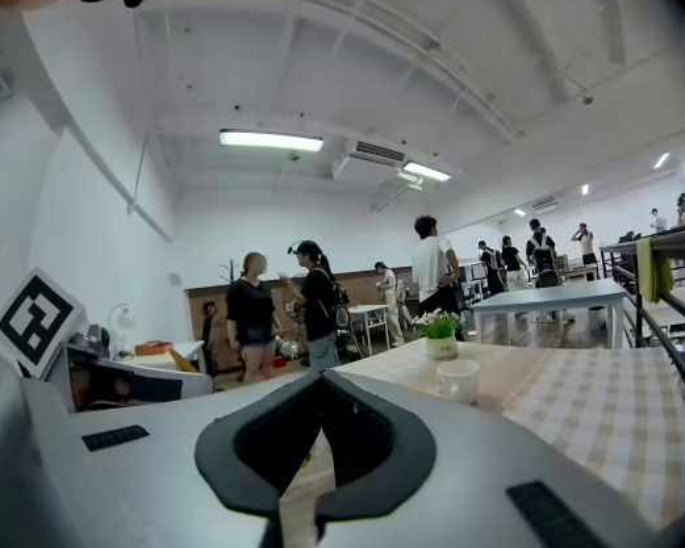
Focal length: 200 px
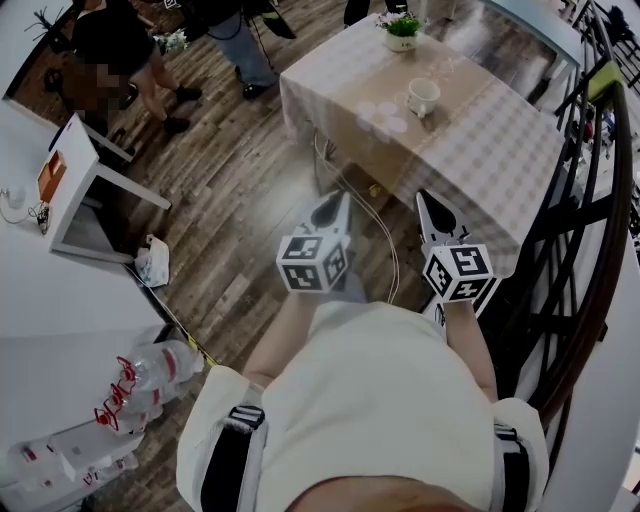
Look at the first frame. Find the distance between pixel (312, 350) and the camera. 58.9 inches, roughly.
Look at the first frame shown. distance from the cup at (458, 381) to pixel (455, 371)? That's roughly 3.7 inches.
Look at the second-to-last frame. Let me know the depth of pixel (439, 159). The camera is 135.2 inches from pixel (439, 159).
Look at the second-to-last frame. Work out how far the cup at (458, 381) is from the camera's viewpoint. About 14.9 inches.
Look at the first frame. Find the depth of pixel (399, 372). Somewhere near 25.5 inches.
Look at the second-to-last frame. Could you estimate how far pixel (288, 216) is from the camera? 129.1 inches or so.
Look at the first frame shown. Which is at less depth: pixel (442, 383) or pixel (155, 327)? Pixel (442, 383) is closest.
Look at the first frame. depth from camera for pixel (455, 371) Pixel (455, 371) sits about 18.1 inches away.
